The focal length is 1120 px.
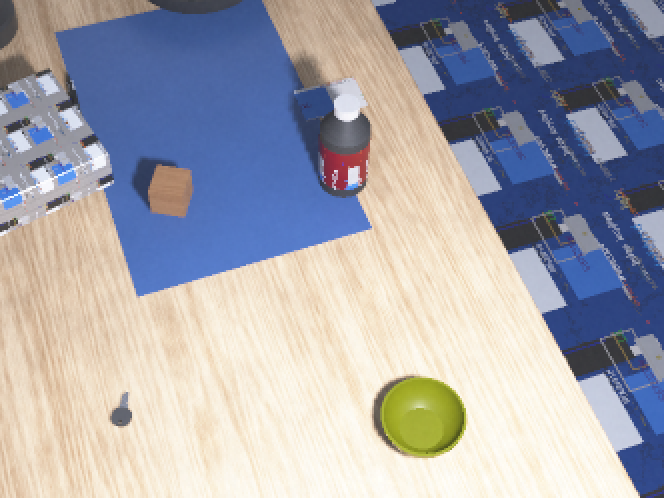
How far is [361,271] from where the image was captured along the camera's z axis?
131.5 centimetres

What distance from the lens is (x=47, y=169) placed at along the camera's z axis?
1.31 meters

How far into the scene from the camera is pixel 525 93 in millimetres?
2424

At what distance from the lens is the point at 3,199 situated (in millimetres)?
1287

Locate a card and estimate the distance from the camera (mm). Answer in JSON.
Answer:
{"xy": [325, 95], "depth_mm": 1469}

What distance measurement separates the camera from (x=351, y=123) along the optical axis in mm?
1285

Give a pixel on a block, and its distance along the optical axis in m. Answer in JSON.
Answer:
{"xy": [171, 191], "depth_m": 1.321}
